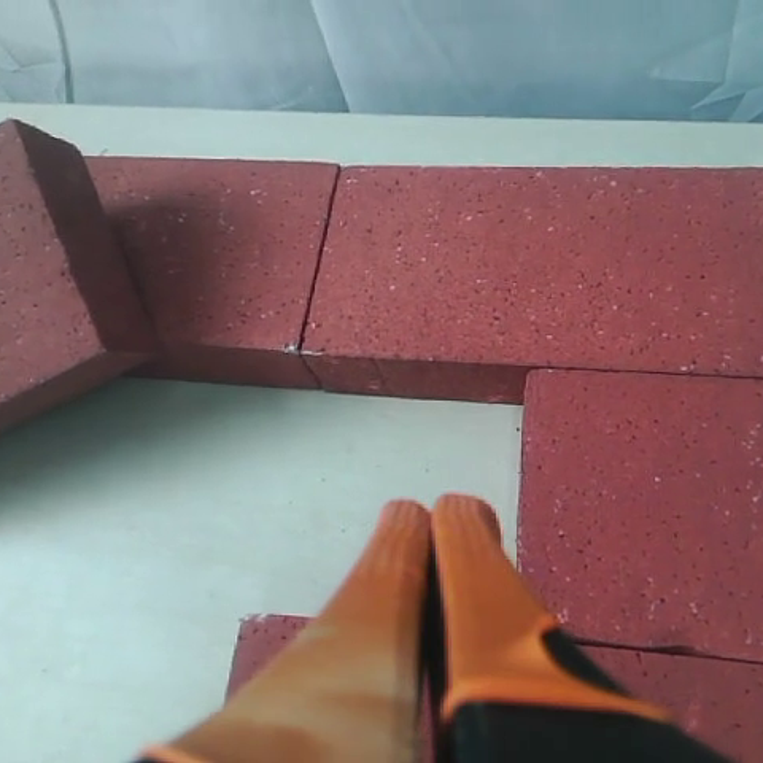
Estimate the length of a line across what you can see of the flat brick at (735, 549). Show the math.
Physical span ~ 11.5 cm
Edge pixels: (730, 657), (745, 381)
Span in the image = sqrt((745 - 730)**2 + (657 - 381)**2) = 276 px
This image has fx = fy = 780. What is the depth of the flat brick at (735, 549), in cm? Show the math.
Depth = focal length * physical span / span in the image = 780 * 11.5 / 276 = 32.5 cm
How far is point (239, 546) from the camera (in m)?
0.395
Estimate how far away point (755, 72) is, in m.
0.453
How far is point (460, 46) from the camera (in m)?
0.474
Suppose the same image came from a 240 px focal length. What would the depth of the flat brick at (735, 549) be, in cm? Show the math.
Depth = focal length * physical span / span in the image = 240 * 11.5 / 276 = 10.0 cm
